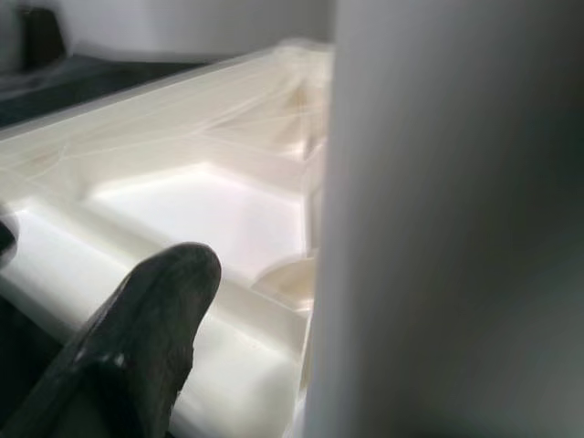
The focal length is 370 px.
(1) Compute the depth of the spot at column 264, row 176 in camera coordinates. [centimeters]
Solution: About 23.9 centimeters from the camera.
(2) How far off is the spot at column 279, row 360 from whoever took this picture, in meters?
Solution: Depth: 0.123 meters.
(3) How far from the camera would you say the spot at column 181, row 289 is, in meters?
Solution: Around 0.077 meters.
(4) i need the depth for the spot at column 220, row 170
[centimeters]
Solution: Roughly 25.2 centimeters.
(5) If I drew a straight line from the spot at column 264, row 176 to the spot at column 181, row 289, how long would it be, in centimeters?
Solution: 16.7 centimeters or so.
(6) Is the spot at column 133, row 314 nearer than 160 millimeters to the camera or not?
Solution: yes
